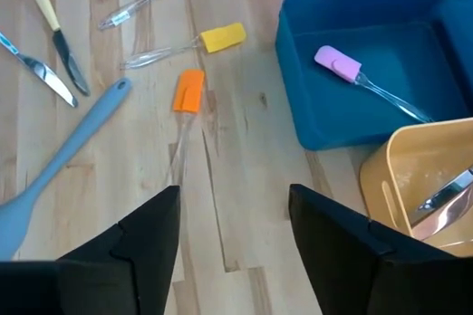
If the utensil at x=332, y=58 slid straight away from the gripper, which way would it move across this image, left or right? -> right
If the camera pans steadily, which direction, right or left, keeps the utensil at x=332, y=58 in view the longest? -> right
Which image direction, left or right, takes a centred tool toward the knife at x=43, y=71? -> left
